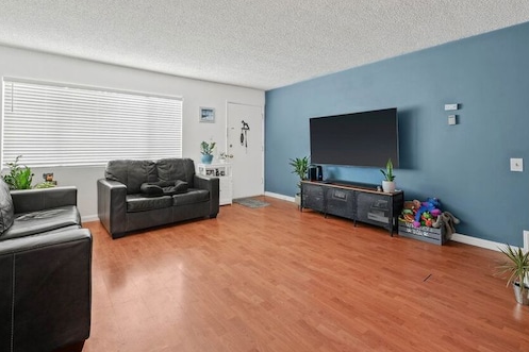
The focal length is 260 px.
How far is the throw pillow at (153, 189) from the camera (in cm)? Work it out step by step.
Endpoints: (140, 190), (163, 190)
Real span ≈ 32.3 cm
Span in the image = 163 − 140 = 23 px
Depth = focal length × real span / span in the image = 260 × 32.3 / 23 = 365.1 cm
